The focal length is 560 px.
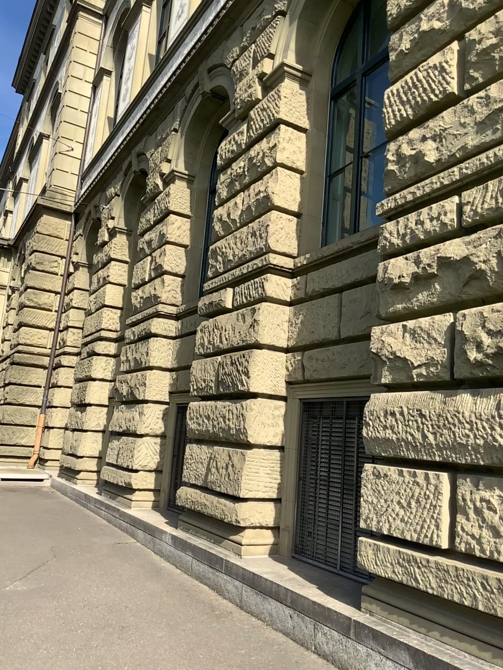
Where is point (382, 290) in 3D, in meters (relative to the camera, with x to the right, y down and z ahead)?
(1.00, -0.28, 4.23)

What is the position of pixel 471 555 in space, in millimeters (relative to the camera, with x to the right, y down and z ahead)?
(1255, 1291, 3172)

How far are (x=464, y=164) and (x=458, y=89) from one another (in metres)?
0.60

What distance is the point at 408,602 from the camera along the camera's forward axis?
11.6 ft

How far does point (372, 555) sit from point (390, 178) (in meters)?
2.82

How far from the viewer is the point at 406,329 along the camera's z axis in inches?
154

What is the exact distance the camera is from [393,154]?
4.43 metres

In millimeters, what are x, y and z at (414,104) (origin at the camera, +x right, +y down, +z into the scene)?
(1265, -1729, 4324)

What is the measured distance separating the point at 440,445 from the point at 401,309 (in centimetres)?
104

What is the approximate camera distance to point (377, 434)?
3.94 metres

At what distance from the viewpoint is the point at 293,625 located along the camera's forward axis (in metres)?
4.18

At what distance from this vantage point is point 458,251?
3650mm

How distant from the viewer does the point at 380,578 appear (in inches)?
146

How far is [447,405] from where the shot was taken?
3.47m

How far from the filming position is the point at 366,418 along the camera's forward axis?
4.09 metres
